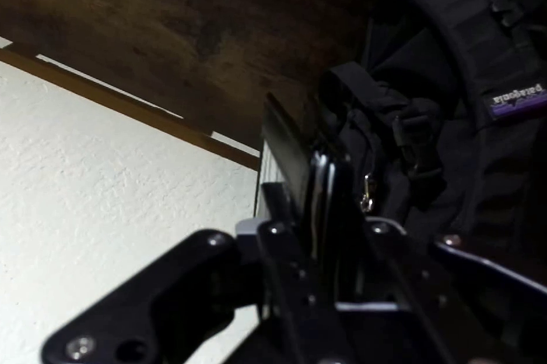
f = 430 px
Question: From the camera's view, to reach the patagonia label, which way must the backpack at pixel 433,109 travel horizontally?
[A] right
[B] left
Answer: [A] right

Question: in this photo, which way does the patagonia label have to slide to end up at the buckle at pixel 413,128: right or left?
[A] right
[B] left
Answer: [B] left

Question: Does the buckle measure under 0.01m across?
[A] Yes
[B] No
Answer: [B] No

